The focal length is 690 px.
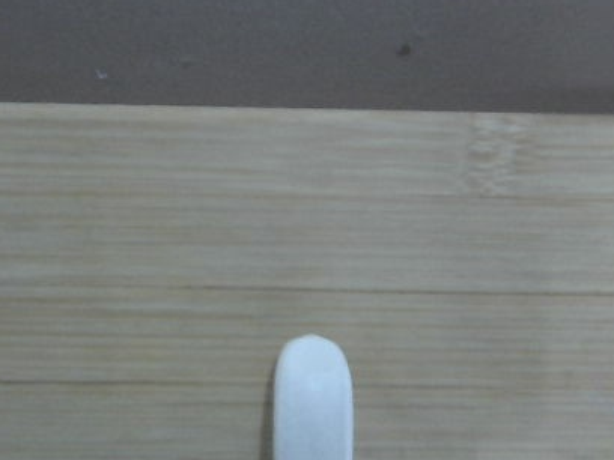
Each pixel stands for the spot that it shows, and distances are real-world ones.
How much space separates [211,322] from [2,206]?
5.4 cm

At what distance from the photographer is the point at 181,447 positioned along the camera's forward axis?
16.0 centimetres

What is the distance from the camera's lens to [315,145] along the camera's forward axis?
157mm

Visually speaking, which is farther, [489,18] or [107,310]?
[489,18]

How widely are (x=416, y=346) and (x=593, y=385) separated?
0.044m

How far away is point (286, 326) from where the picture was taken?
16.1cm

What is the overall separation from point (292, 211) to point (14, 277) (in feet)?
0.211

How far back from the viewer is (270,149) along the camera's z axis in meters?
0.156

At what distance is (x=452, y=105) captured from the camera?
18.0cm

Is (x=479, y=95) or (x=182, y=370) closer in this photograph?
(x=182, y=370)

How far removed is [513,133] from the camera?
0.163 m

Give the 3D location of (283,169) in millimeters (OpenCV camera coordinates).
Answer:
(-5, -14, 157)

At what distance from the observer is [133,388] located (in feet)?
0.517

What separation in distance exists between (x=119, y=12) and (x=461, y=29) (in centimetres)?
8.7

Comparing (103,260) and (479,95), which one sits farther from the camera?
(479,95)

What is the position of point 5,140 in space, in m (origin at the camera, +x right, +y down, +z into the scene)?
(-0.067, -0.020, 0.149)

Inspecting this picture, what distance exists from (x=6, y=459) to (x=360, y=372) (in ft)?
0.273

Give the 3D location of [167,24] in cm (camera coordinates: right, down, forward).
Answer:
(-3.5, -5.2, 17.0)

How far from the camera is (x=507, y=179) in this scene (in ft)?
0.538

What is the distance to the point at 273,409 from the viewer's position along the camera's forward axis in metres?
0.162

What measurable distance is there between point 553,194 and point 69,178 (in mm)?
111
